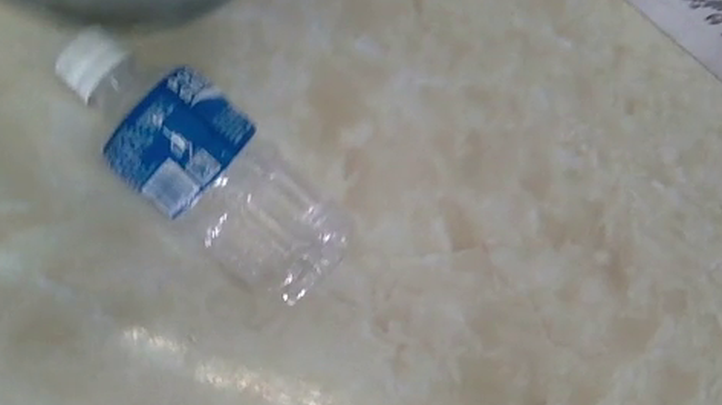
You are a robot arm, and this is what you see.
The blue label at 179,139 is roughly 6 centimetres across.
